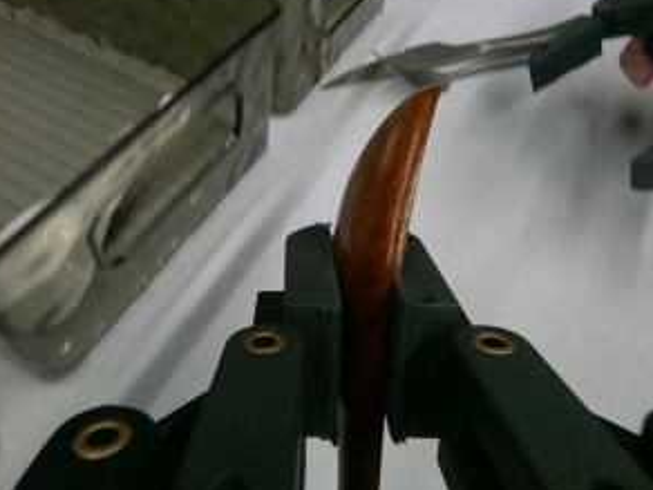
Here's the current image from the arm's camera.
Input: Looking at this photo, what's the depth of the wooden spoon seen at (381, 191)? Report lengths in cm.
Output: 8.4 centimeters
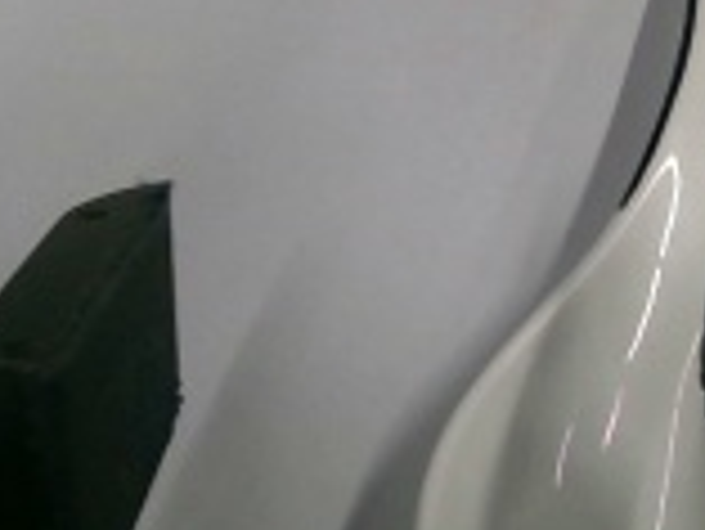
Input: Looking at this photo, what's the depth of point (343, 451)? Report lengths in cm.
Output: 12.3 centimeters
